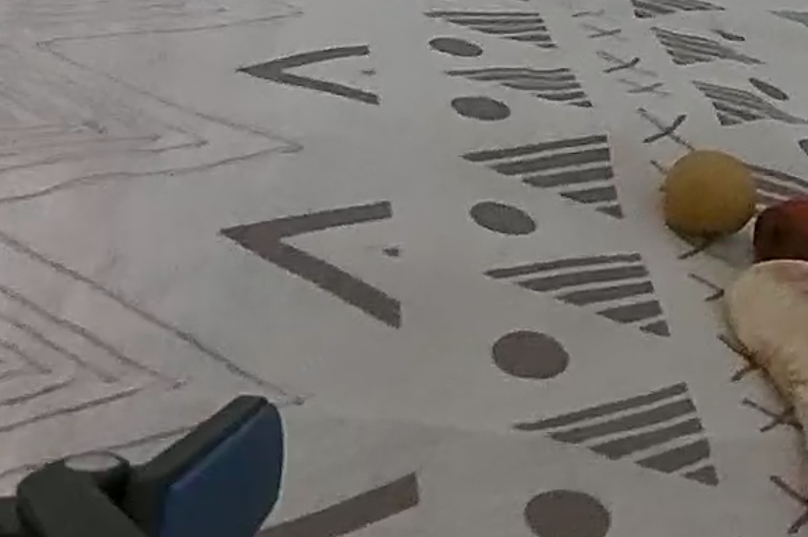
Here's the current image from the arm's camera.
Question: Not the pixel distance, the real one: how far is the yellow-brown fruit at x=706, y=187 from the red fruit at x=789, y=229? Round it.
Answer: Best guess: 3 centimeters.

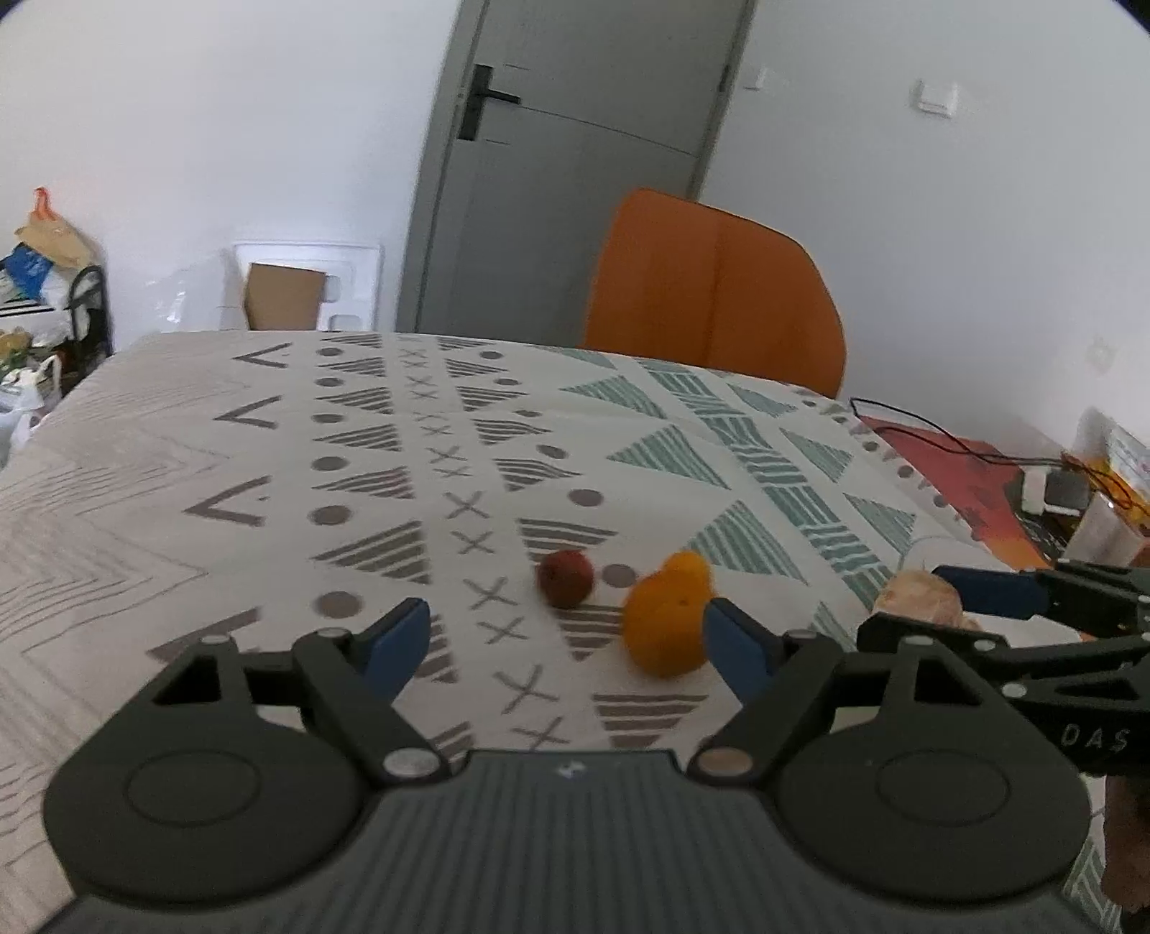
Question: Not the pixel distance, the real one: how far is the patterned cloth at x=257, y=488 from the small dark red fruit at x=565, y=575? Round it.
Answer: Best guess: 15 centimeters.

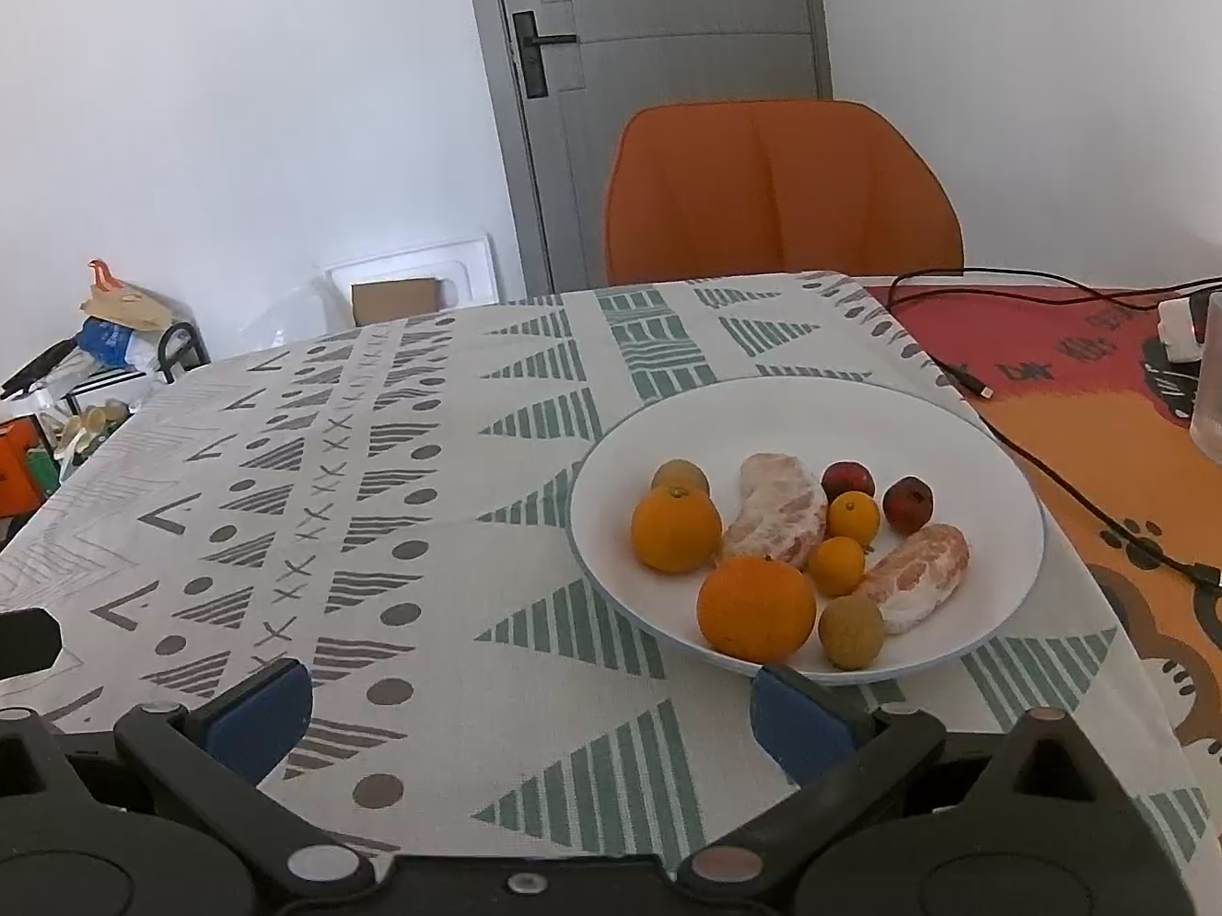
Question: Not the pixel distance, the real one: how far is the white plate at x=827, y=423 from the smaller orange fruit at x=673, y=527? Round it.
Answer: Best guess: 12 centimeters.

